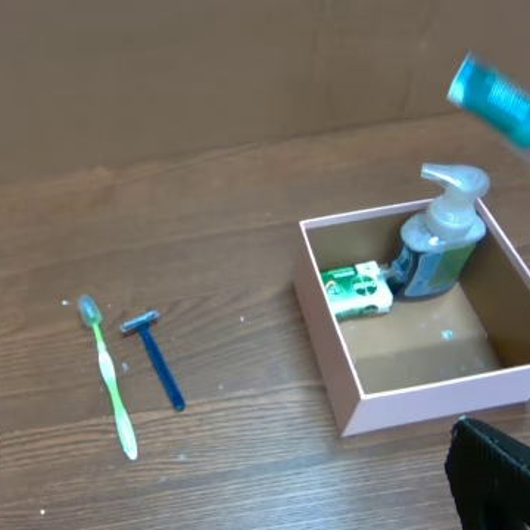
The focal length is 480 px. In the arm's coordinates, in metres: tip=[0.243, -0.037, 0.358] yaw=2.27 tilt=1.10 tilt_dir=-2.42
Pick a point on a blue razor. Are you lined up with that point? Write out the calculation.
Blue razor: pixel (139, 323)
Going straight down, the gripper lands: below the picture
Gap right in the picture ≈ -0.100 m
Gap up in the picture ≈ 0.232 m
Picture right, in the arm's axes = (cos(yaw), sin(yaw)) = (cos(2.27), sin(2.27)) = (-0.644, 0.765)
Picture up, in the arm's axes = (-sin(yaw), cos(yaw)) = (-0.765, -0.644)
Move = gap right · picture right + gap up · picture up = -0.100 · (-0.644, 0.765) + 0.232 · (-0.765, -0.644) = (-0.113, -0.226) m
Goal = tip + move = (0.243, -0.037) + (-0.113, -0.226) = (0.130, -0.263) m
Distance to move = √((-0.113)² + (-0.226)²) = 0.253 m
Lined up (within 0.02 m)? 0.253 ≥ 0.02, so no
